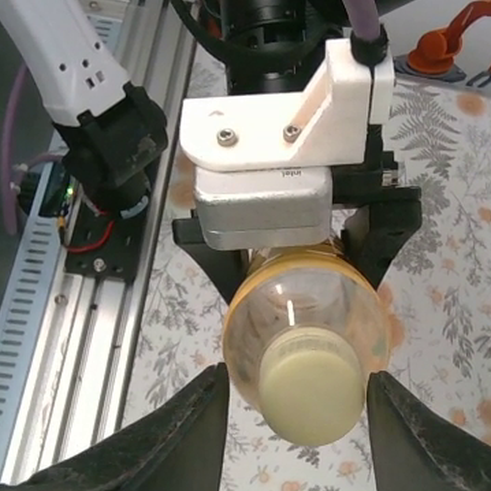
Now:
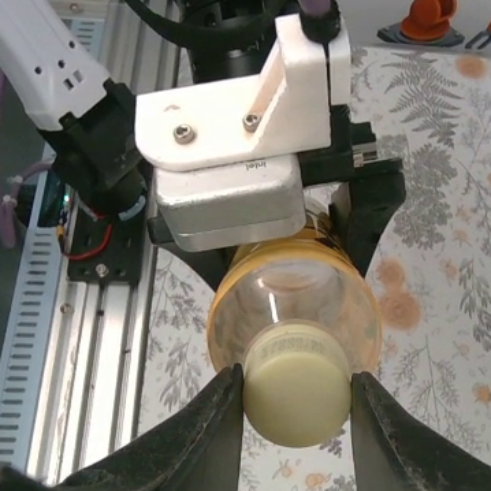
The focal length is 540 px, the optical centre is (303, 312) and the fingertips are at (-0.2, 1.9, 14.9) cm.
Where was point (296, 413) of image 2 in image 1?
[310, 411]
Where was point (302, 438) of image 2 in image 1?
[315, 436]
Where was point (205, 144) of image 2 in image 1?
[246, 148]
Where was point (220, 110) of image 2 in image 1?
[262, 119]
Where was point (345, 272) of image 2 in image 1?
[360, 284]
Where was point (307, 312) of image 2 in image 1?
[322, 317]
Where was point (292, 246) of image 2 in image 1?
[312, 257]
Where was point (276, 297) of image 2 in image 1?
[295, 301]
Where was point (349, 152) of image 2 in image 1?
[379, 171]
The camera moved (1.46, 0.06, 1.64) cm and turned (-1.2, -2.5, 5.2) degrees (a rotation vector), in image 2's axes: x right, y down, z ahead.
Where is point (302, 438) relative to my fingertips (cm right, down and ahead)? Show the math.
Same point in image 1: (315, 436)
Lens distortion: small
Without the rotation = (315, 436) rotated by (1.2, 2.5, -5.2) degrees = (349, 422)
Disparity in x = 349 - 302 = 47 px
Pixels from centre = 349 - 303 = 46 px
Depth = (focal length × move right - pixels from centre × move ahead) / disparity = (540 × 1.46 - 46 × 1.64) / 47 = (788.4 - 75.44) / 47 = 712.96 / 47 = 15.2 cm
Right of the camera = (x - centre x) × depth / focal length = (302 - 303) × 15.2 / 540 = 0.0 cm
Down from the camera = (y - centre y) × depth / focal length = (438 - 312) × 15.2 / 540 = 3.5 cm
From the fingertips = (right, down, depth) - fingertips = (0.0, 3.5, 15.2) - (-0.2, 1.9, 14.9) = (0.2, 1.6, 0.3) cm
Is that point where the fingertips would close? maybe
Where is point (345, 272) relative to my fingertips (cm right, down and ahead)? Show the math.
Same point in image 1: (360, 284)
Lens distortion: small
Without the rotation = (360, 284) rotated by (1.2, 2.5, -5.2) degrees = (381, 266)
Disparity in x = 381 - 345 = 36 px
Pixels from centre = 381 - 303 = 78 px
Depth = (focal length × move right - pixels from centre × move ahead) / disparity = (540 × 1.46 - 78 × 1.64) / 36 = (788.4 - 127.92) / 36 = 660.48 / 36 = 18.3 cm
Right of the camera = (x - centre x) × depth / focal length = (345 - 303) × 18.3 / 540 = 1.4 cm
Down from the camera = (y - centre y) × depth / focal length = (272 - 312) × 18.3 / 540 = -1.4 cm
From the fingertips = (right, down, depth) - fingertips = (1.4, -1.4, 18.3) - (-0.2, 1.9, 14.9) = (1.6, -3.3, 3.4) cm
Is that point where the fingertips would close? no
